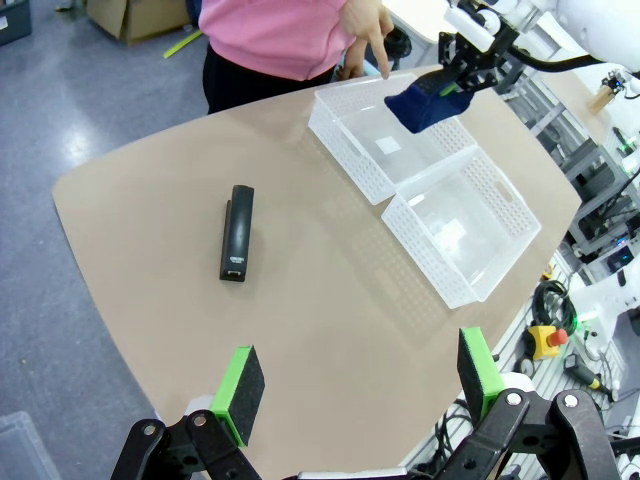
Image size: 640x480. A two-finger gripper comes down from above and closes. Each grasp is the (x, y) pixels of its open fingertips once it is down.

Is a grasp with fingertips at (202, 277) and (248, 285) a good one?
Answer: No

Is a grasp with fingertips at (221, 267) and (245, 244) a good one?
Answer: No

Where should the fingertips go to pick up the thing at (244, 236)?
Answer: [[215, 233], [255, 237]]

